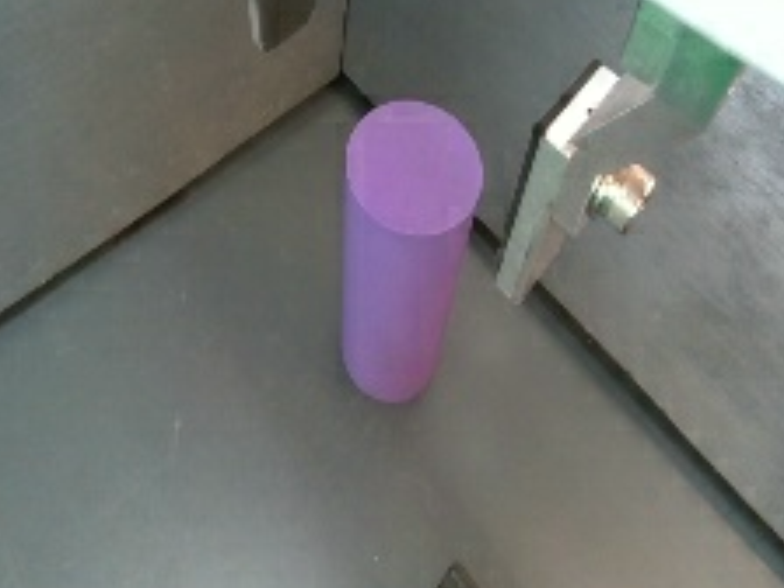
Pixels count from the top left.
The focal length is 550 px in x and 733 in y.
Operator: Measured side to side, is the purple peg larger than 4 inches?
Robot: no
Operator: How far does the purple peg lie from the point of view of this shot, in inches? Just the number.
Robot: 7.6
